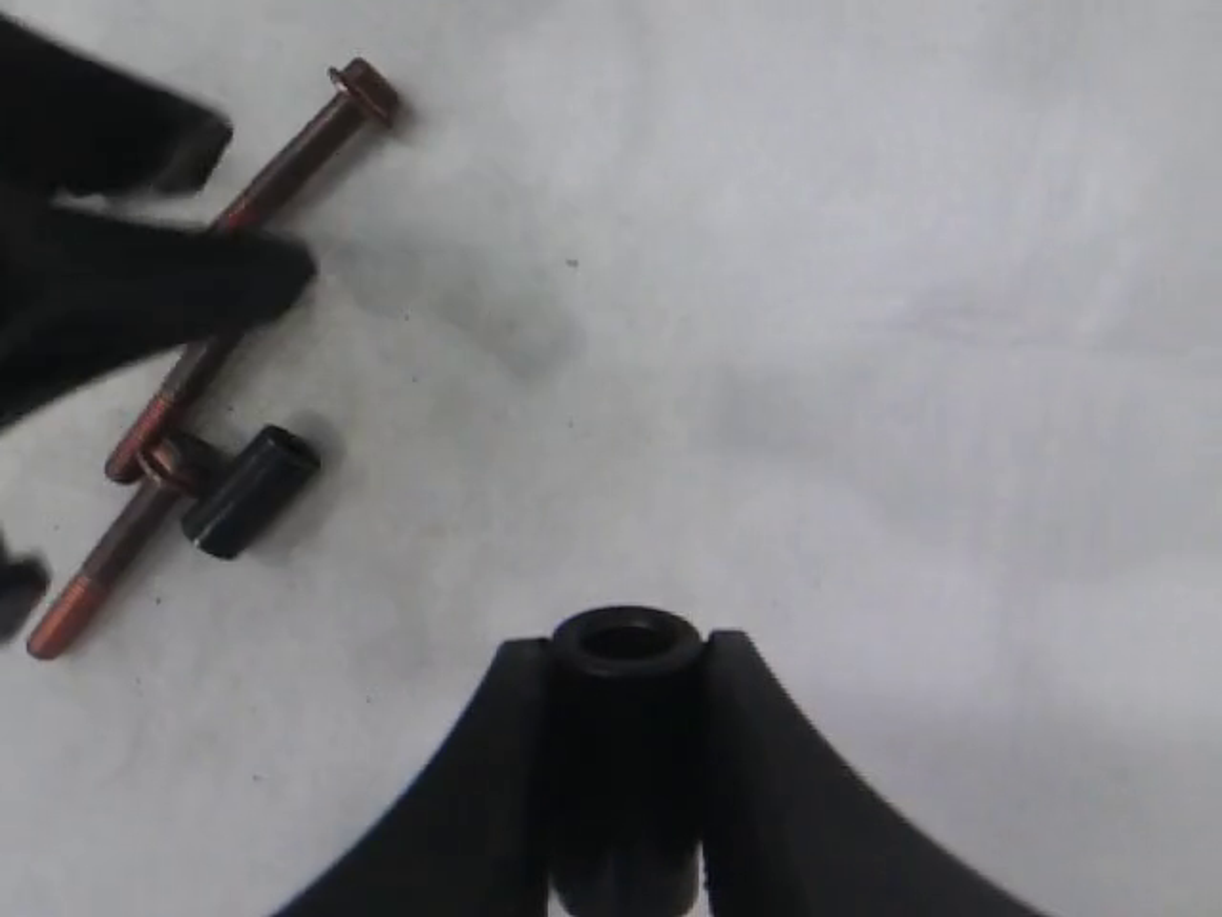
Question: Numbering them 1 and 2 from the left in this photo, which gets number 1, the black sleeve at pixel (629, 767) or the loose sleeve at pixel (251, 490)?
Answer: the loose sleeve

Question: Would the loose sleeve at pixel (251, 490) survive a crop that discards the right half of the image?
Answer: yes

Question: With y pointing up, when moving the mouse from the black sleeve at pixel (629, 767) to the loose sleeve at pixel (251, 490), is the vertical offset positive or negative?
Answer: positive

